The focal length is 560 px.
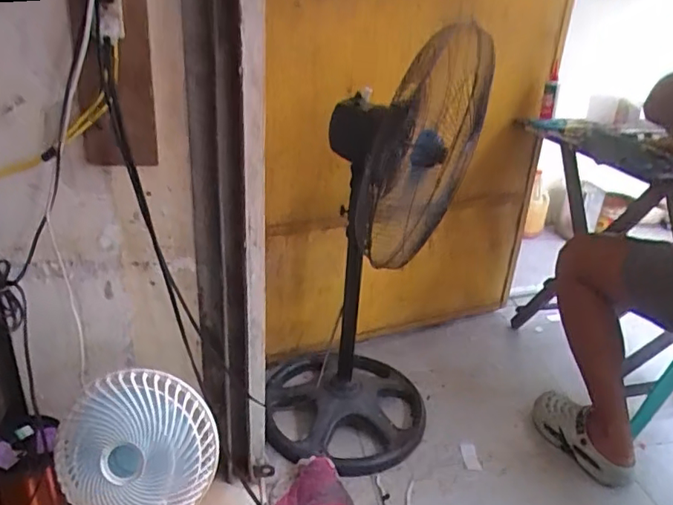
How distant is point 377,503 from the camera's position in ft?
3.935

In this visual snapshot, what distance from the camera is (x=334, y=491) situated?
1202mm

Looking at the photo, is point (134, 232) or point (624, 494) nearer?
point (134, 232)

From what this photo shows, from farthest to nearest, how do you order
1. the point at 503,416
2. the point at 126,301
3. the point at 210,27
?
the point at 503,416 → the point at 126,301 → the point at 210,27

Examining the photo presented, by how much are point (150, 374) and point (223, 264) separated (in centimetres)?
22.3

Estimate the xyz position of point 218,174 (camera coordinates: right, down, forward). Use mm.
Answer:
(-188, -124, 893)

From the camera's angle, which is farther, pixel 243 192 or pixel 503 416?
pixel 503 416

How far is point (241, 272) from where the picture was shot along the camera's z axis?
0.927 meters

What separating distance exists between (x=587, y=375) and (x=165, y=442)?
102.5cm

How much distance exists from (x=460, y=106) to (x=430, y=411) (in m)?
0.817

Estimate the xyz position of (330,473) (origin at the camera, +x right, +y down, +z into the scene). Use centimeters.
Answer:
(-1.4, 48.1, 121.8)

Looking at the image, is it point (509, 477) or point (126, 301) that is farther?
point (509, 477)

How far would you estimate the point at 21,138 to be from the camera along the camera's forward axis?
80.1cm

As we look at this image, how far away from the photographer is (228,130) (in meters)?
0.883

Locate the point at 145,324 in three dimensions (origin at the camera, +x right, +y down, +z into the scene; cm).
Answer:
(-31.1, 11.6, 91.0)

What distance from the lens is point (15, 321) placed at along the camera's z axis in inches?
32.39

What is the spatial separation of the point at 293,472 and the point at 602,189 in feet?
5.771

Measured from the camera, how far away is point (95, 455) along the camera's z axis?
74.2 centimetres

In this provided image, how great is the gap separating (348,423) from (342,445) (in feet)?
0.177

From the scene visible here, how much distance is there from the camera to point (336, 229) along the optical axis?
1452mm

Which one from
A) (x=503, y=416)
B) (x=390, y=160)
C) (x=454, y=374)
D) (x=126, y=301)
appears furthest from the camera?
(x=454, y=374)

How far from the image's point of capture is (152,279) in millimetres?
898

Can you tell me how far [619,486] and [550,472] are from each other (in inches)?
5.76
